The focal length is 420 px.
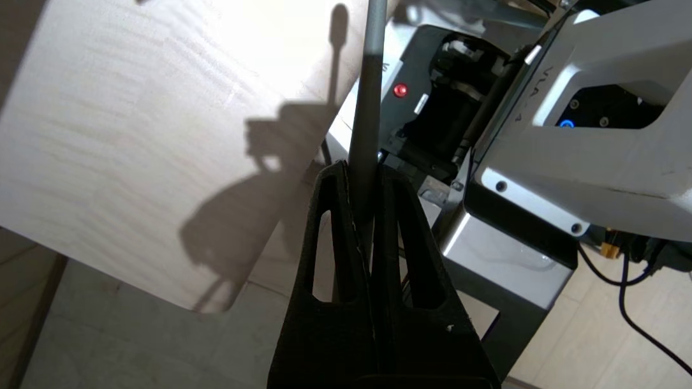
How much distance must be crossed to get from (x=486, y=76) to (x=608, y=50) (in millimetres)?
575

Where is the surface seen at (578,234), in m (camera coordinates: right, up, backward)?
(0.241, -0.042, -0.442)

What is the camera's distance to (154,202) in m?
0.297

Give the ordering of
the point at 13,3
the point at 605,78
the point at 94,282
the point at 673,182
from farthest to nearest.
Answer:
the point at 94,282
the point at 605,78
the point at 13,3
the point at 673,182

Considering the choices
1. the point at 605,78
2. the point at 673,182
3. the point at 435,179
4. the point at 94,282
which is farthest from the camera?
the point at 94,282

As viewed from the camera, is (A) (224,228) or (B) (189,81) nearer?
(B) (189,81)

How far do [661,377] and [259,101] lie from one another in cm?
170.5

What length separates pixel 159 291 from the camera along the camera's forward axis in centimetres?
31.2

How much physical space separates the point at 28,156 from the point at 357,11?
25.3 cm

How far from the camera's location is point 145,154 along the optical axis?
0.947 feet

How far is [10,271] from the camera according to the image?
78.7 centimetres

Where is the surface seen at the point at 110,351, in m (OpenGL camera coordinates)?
(-0.649, -0.430, -1.102)

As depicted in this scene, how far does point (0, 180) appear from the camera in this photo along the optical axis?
10.97 inches

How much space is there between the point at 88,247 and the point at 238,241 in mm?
110

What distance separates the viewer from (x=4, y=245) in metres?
0.730

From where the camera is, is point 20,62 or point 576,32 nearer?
point 20,62

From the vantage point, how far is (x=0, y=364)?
36.55 inches

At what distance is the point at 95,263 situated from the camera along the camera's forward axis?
30.0 centimetres

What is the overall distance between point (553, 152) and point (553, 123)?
0.093 m

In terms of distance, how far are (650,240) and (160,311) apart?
108.9 cm

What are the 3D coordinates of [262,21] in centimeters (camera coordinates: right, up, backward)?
(-5.8, 11.9, -28.1)

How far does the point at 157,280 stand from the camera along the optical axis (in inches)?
12.22

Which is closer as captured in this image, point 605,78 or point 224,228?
point 224,228
